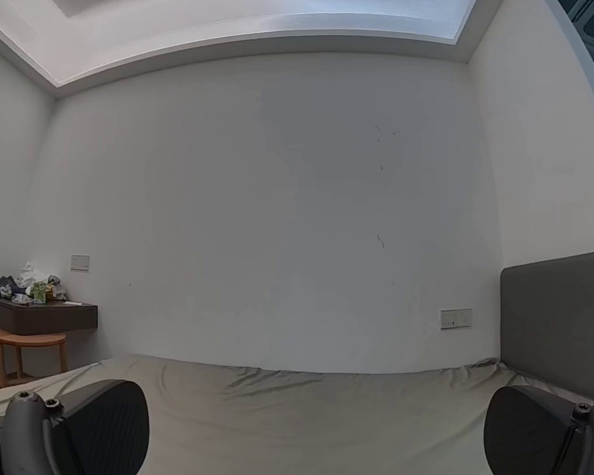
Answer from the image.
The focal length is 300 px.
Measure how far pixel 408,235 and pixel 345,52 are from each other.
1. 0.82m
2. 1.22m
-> 2
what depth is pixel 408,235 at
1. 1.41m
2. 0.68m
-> 1
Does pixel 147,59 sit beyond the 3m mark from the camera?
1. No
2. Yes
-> 1
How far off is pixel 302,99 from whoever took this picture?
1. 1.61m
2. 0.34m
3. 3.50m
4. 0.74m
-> 1
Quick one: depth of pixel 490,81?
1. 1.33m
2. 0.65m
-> 1
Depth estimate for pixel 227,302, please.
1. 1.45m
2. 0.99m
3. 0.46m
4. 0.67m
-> 1
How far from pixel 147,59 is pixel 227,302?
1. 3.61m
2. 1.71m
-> 2
